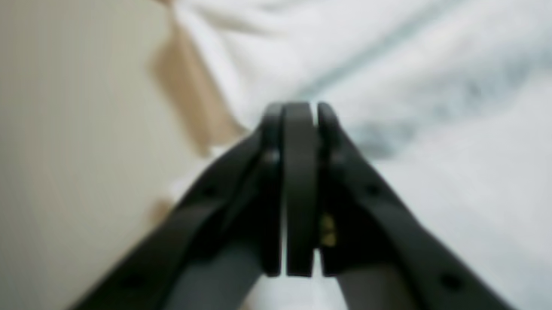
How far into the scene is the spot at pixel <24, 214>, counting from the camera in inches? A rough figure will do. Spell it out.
eight inches

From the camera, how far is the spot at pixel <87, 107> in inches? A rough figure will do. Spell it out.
eight inches

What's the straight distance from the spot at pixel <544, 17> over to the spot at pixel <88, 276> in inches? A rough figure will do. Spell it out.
nine inches

